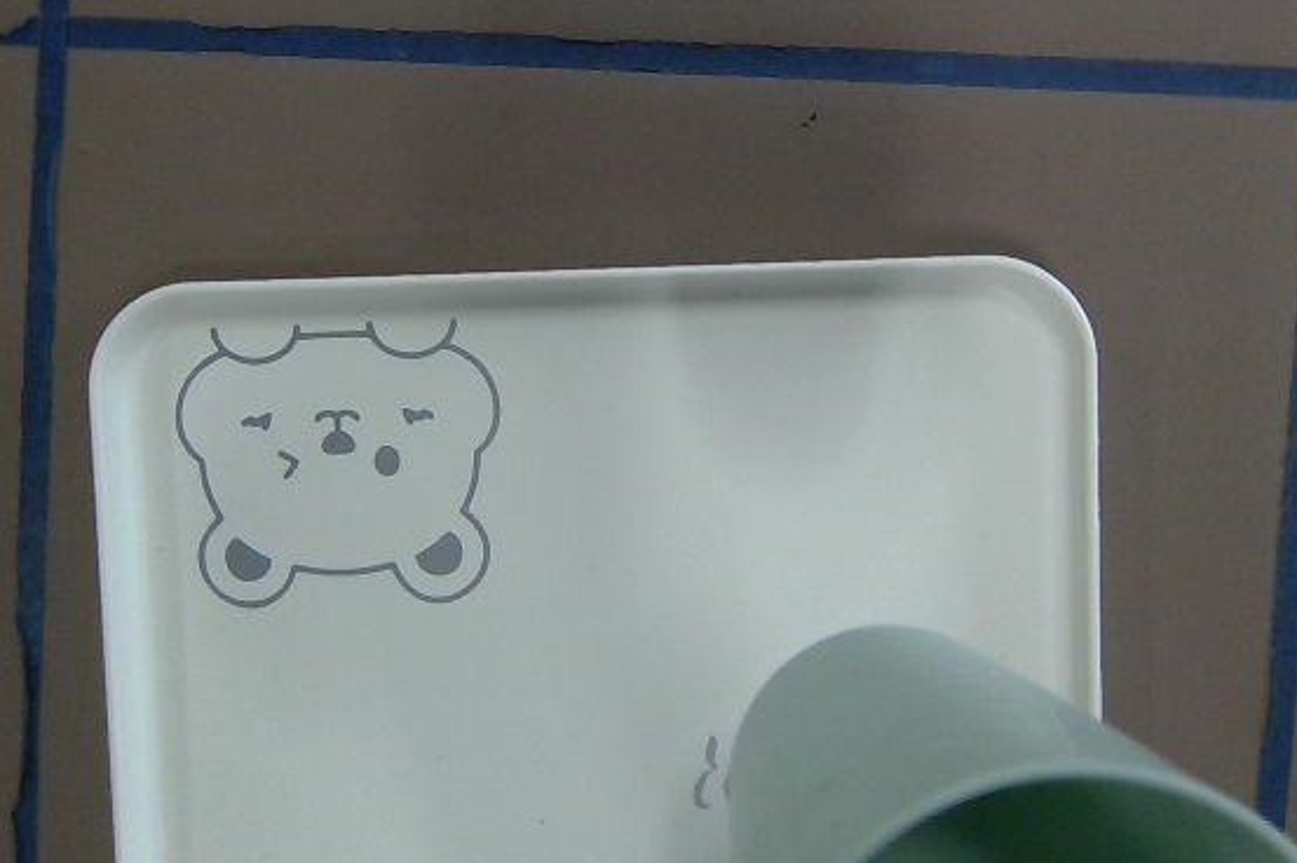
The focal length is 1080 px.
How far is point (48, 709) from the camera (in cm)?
35.5
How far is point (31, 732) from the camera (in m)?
0.356
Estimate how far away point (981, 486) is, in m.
0.342
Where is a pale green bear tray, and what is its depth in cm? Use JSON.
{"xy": [592, 575], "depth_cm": 34.7}
